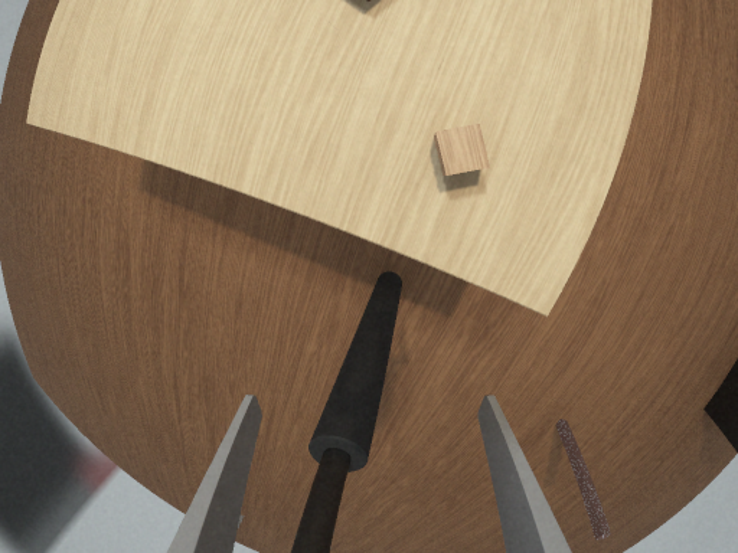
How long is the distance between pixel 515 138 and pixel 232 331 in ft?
4.366

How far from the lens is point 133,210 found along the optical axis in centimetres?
116.9

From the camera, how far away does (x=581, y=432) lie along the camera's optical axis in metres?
1.171

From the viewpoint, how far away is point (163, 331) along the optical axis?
54.24 inches

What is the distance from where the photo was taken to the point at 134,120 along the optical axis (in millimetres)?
296

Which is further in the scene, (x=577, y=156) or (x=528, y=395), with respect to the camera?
(x=528, y=395)

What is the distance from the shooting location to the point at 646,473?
48.35 inches

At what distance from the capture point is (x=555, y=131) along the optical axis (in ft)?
0.769

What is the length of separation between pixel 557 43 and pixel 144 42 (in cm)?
51.4

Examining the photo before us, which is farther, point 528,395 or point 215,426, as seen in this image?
point 215,426

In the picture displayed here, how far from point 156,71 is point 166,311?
4.509 feet

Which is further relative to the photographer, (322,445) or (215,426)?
(215,426)

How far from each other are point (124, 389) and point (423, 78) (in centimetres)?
264.1

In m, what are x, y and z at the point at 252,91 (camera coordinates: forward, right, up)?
(0.267, -0.123, 0.197)

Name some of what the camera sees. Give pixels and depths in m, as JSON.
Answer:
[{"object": "cube", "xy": [461, 150], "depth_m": 0.226}]

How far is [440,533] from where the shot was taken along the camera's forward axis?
5.406ft

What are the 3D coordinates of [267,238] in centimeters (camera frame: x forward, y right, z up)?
(109.7, -38.0, 14.3)

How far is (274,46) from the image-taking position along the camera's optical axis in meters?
0.248
